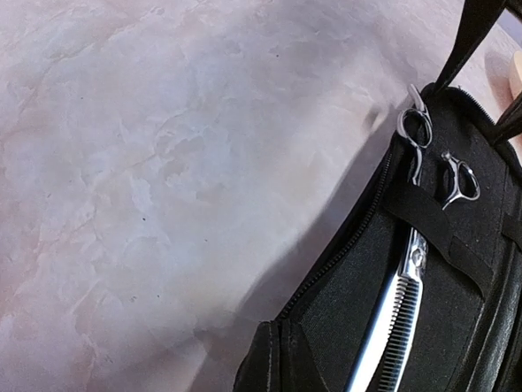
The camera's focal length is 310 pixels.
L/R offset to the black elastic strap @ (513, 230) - 151mm to the right
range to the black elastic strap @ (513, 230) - 157mm
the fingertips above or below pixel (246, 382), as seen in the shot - above
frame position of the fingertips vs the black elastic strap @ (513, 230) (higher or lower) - lower
